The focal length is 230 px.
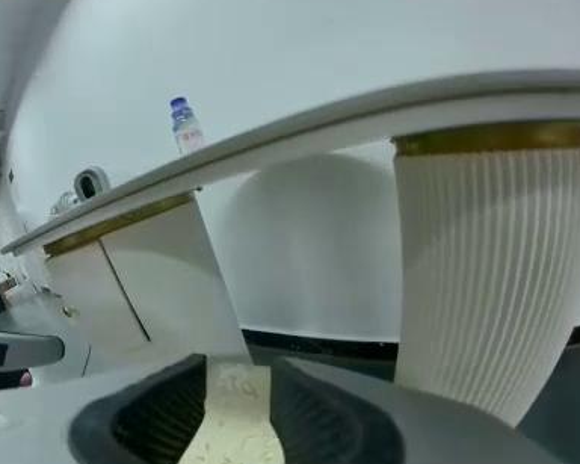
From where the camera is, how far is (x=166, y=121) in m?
0.744

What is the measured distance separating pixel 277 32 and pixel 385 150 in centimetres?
45.3

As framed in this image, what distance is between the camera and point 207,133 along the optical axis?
720 mm

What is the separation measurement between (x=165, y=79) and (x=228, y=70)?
11.03 inches

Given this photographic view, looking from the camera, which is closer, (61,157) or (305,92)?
(305,92)

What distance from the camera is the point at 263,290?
860 millimetres

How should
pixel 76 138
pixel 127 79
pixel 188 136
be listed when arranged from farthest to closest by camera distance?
pixel 76 138 → pixel 127 79 → pixel 188 136

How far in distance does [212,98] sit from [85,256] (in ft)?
2.052

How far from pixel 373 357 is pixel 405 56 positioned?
937 millimetres

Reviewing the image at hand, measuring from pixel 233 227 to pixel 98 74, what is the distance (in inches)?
41.00

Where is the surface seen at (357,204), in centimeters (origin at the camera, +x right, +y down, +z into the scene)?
(19.0, -7.6, 64.9)

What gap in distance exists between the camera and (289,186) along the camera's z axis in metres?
0.686

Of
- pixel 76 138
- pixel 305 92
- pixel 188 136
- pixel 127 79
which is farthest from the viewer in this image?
pixel 76 138

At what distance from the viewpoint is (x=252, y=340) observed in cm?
95.7

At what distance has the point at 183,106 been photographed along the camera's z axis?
1.537ft

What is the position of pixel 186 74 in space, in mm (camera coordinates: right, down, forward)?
(-337, -563, 661)

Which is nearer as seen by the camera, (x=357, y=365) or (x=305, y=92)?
(x=305, y=92)

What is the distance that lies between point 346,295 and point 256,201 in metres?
0.430

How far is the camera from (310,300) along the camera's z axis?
80.3 cm

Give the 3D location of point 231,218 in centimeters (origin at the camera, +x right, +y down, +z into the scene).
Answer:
(-20.3, -4.9, 78.5)

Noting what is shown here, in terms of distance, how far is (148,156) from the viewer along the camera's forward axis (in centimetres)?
82.2

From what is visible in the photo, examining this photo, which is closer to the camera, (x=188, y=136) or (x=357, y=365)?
(x=188, y=136)

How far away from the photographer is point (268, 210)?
73.5 centimetres
